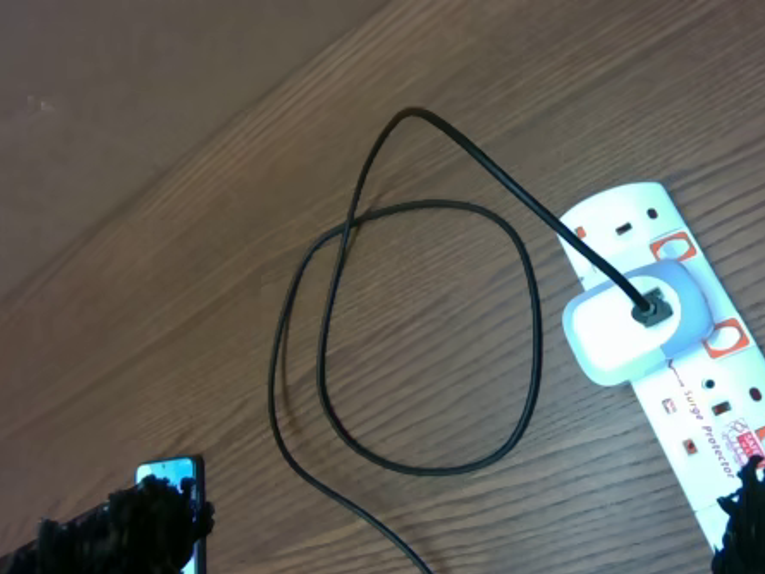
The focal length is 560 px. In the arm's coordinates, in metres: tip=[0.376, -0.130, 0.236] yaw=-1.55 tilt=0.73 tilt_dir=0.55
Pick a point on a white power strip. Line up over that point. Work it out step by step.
White power strip: at (726, 420)
Spot straight below the gripper: (643, 443)
Error right in the image ≈ 0.044 m
Error up in the image ≈ 0.014 m
Image right, in the arm's axes = (cos(yaw), sin(yaw)) = (cos(-1.55), sin(-1.55)) = (0.021, -1.000)
Image up, in the arm's axes = (-sin(yaw), cos(yaw)) = (1.000, 0.021)
Move = error right · image right + error up · image up = 0.044 · (0.021, -1.000) + 0.014 · (1.000, 0.021) = (0.015, -0.044) m
Goal = tip + move = (0.376, -0.130) + (0.015, -0.044) = (0.391, -0.174) m
Distance to move = √(0.015² + (-0.044)²) = 0.046 m
Lined up before moving (within 0.02 m)? 0.046 ≥ 0.02, so no
